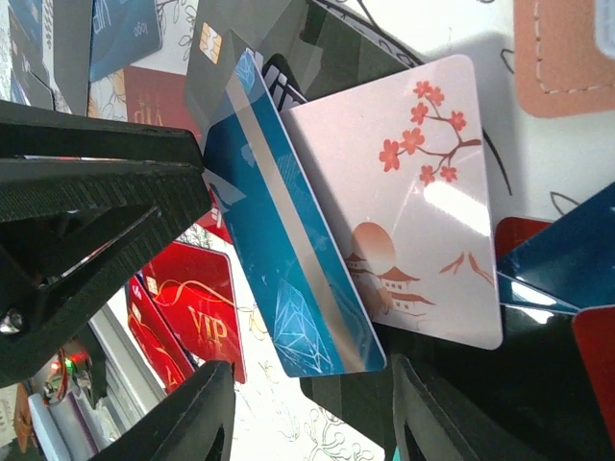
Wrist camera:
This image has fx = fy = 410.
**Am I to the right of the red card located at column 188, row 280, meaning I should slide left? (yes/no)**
Yes

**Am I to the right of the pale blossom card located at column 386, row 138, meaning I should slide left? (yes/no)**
No

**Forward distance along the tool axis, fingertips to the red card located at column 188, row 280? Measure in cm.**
8 cm along the approach axis.

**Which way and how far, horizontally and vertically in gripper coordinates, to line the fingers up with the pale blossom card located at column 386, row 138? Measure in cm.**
Shift 1 cm to the right and 5 cm up.

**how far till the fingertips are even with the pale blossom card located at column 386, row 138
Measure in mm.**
I'd say 15 mm.

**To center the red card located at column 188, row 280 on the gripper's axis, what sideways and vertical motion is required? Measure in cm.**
The alignment correction needed for the red card located at column 188, row 280 in gripper coordinates is 6 cm to the left and 2 cm down.

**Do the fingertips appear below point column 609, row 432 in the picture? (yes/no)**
No.

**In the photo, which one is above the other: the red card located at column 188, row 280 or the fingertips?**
In the photo, the red card located at column 188, row 280 is above the fingertips.

